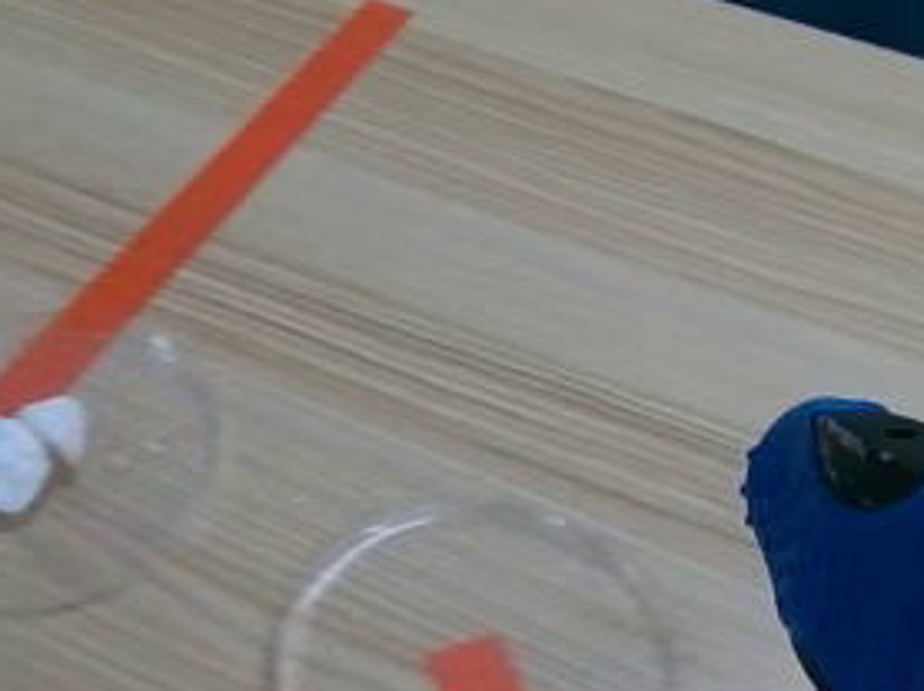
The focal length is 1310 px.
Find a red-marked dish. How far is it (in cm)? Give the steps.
Position in the image: (476, 686)
Edges: (274, 684), (669, 684)
Size in the image = 669 − 274 = 395 px
True size ≈ 9.3 cm
Depth = focal length × true size ÷ size in the image = 1310 × 9.3 ÷ 395 = 30.8 cm
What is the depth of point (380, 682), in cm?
30.4
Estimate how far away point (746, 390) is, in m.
0.369
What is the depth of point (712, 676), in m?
0.311
